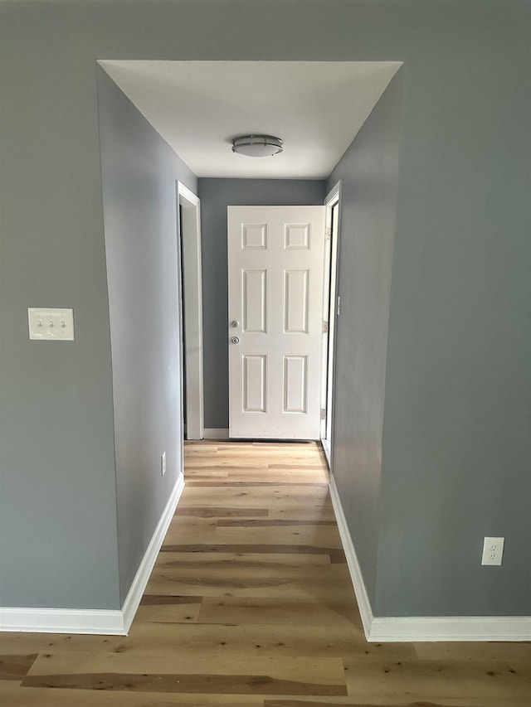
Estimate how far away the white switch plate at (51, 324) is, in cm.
180.9
